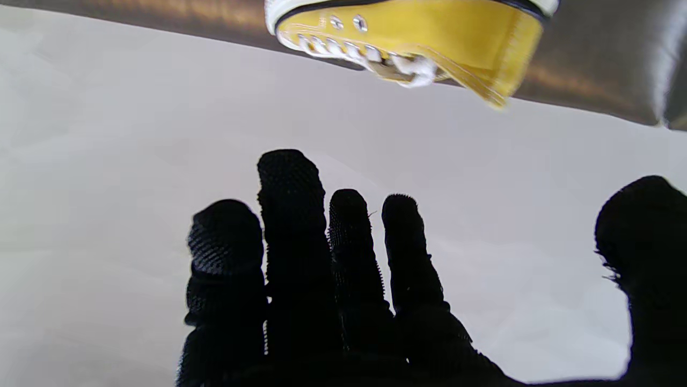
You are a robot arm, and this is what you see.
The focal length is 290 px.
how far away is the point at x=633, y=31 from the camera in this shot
approx. 33.5 centimeters

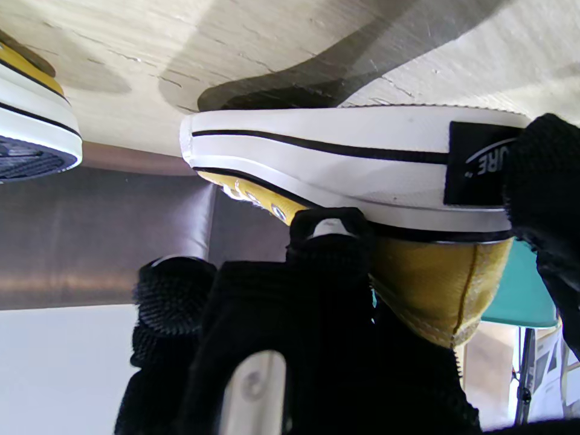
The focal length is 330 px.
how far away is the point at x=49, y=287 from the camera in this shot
approx. 43.4 centimeters

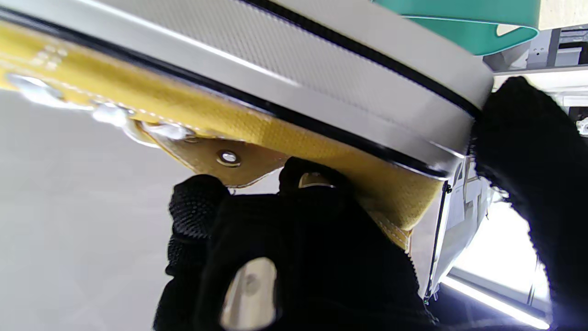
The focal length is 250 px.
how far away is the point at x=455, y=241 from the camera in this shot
approx. 144.5 centimeters

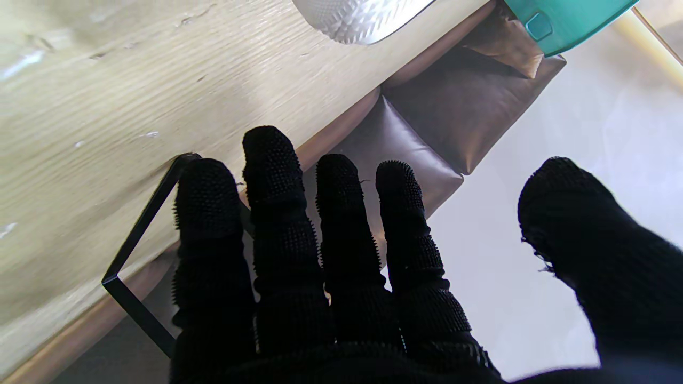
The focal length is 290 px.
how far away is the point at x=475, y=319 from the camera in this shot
approx. 43.1 centimeters

